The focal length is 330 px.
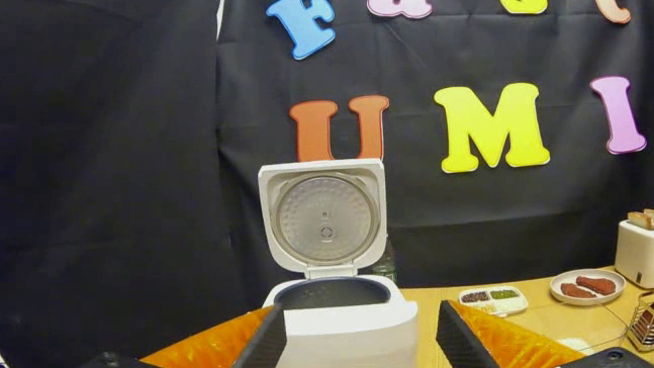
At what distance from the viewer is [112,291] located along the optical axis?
2.108 ft

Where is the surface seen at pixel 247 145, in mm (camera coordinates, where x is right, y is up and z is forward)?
(-253, 135, 988)

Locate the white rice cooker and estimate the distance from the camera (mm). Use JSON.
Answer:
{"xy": [345, 349], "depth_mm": 323}

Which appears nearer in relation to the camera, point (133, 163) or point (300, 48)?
point (133, 163)

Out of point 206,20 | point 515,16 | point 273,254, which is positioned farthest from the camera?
point 206,20

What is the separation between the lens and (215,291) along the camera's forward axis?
0.899m

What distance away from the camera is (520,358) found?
8.0 cm

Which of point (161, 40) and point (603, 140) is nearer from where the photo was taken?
point (603, 140)

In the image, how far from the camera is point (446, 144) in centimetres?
86.6

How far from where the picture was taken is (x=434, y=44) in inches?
33.99

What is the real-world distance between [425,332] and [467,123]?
645 mm

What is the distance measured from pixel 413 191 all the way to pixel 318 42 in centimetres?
61.9

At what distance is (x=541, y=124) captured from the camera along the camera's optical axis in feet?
2.503

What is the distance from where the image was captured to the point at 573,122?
715 mm

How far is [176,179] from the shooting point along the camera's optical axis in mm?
853

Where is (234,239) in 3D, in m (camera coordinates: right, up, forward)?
(-0.304, -0.203, 1.006)

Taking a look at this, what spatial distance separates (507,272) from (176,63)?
4.003ft

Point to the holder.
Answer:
(653, 318)

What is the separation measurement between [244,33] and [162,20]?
1.036ft
